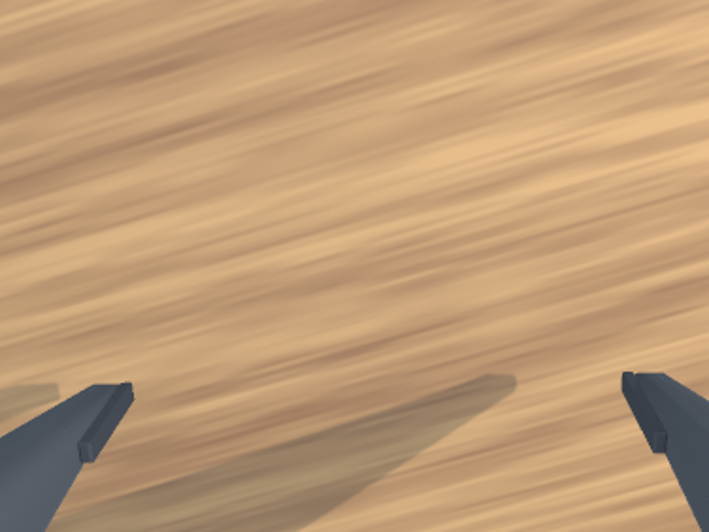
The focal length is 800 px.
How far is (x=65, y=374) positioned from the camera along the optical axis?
19.6cm

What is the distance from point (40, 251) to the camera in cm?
18.5

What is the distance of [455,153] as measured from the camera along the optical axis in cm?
17.5

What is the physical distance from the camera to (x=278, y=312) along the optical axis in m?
0.189

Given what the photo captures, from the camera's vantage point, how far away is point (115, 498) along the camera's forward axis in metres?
0.208

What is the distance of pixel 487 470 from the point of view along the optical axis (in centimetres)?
20.3

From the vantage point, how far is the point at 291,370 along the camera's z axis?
19.4 centimetres

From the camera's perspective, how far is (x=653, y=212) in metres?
0.178
